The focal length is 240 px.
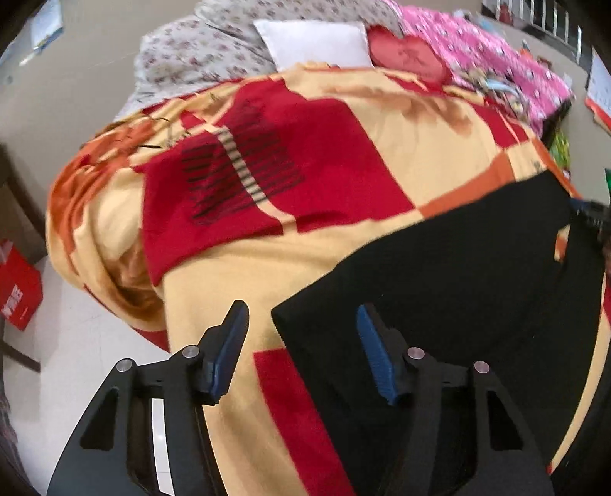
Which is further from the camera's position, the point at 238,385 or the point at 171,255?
the point at 171,255

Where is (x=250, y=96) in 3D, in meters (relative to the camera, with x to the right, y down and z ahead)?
(-0.059, -0.164, 0.215)

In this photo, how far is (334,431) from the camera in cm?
9.6

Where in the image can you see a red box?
(16, 291)

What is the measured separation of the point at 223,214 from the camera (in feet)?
0.604

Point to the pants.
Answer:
(439, 291)

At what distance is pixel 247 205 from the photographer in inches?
7.53

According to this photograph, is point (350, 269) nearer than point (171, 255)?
Yes

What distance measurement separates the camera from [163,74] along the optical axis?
491mm

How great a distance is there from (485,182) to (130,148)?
465 millimetres

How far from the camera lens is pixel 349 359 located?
115mm

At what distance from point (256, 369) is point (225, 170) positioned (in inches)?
6.12

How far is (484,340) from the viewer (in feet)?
0.363

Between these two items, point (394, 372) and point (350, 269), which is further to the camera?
point (350, 269)

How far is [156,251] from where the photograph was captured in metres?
0.166

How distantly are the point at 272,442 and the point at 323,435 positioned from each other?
0.028 metres

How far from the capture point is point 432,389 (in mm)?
56

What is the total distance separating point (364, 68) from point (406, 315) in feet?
1.562

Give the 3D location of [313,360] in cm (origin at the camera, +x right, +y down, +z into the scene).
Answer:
(0.5, 6.0, 11.7)
